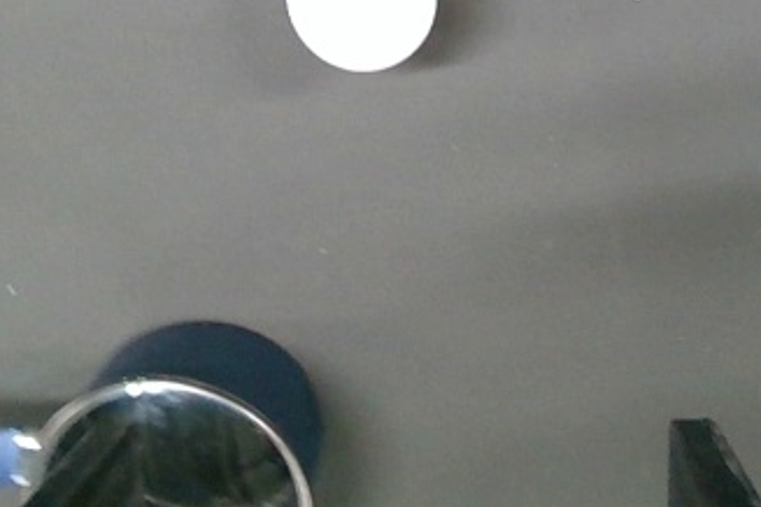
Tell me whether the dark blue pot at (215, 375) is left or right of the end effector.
Left
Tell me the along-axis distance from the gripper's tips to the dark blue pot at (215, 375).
About 14.6 inches
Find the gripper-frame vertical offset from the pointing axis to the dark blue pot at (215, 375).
4.5 inches down
